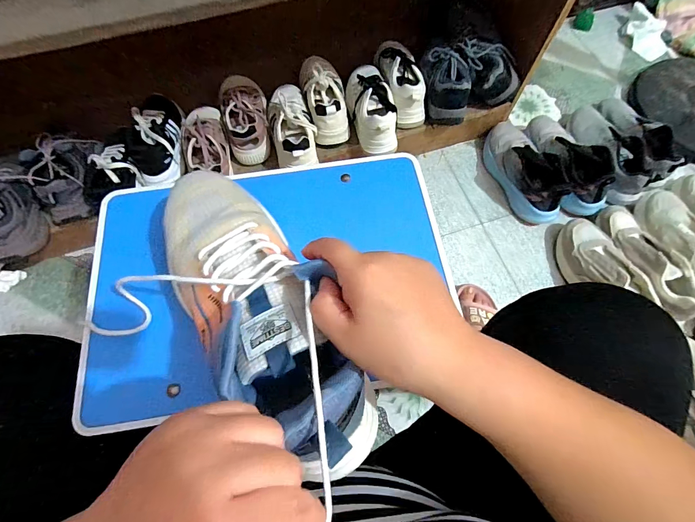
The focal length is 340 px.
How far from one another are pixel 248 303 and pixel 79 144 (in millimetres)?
741

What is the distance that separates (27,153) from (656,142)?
4.532ft

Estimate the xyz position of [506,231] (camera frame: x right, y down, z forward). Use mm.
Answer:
(393, -73, 847)

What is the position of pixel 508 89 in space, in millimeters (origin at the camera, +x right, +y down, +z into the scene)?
(379, -401, 805)

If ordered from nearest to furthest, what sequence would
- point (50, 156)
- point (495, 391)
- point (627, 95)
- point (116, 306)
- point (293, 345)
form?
point (495, 391) → point (293, 345) → point (116, 306) → point (50, 156) → point (627, 95)

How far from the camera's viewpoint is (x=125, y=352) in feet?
1.006

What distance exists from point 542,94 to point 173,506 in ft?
4.011

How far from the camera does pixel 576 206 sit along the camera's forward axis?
2.701 ft

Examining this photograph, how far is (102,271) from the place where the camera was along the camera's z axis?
33.9 cm

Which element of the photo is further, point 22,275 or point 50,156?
point 22,275

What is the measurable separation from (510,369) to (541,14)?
80.0cm

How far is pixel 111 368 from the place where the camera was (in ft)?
0.988

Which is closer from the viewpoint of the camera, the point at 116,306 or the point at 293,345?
the point at 293,345

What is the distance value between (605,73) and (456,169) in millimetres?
606

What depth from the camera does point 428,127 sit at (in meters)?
0.837

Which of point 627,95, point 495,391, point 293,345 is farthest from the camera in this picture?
point 627,95

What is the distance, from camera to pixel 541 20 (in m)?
0.695

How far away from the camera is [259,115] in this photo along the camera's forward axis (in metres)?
0.760

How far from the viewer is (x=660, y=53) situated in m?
1.066

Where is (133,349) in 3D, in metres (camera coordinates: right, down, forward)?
(-0.192, 0.079, 0.309)

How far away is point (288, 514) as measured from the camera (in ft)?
0.429

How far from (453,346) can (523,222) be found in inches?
30.54

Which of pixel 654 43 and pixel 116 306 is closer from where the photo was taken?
pixel 116 306
